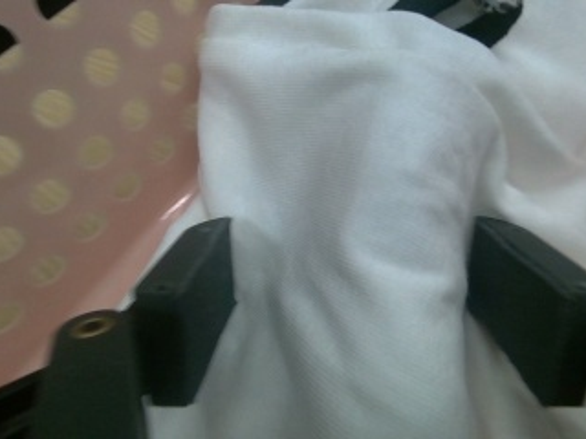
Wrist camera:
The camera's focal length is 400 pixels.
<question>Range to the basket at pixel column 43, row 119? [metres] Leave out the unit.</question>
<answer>0.095</answer>
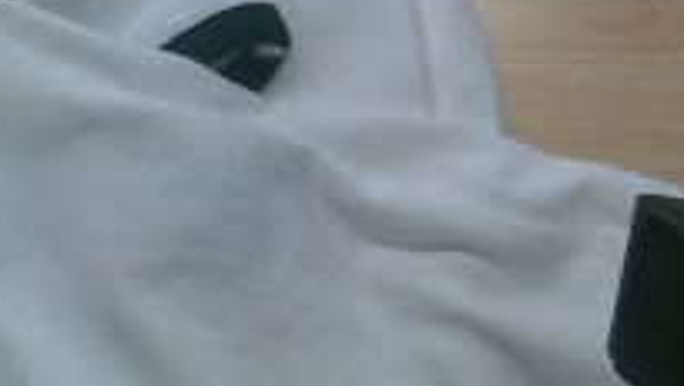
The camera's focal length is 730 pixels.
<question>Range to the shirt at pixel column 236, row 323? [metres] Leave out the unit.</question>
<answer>0.134</answer>
